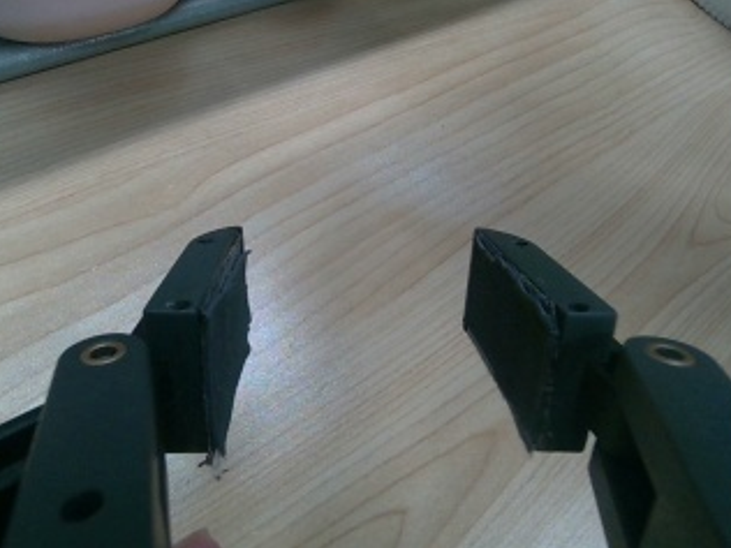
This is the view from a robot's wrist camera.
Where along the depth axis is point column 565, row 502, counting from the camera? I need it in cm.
16.1
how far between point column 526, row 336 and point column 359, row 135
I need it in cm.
14.2
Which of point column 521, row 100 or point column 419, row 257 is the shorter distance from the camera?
point column 419, row 257
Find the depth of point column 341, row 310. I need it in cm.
16.9
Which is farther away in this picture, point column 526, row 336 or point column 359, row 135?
point column 359, row 135
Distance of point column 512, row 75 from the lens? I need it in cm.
25.7
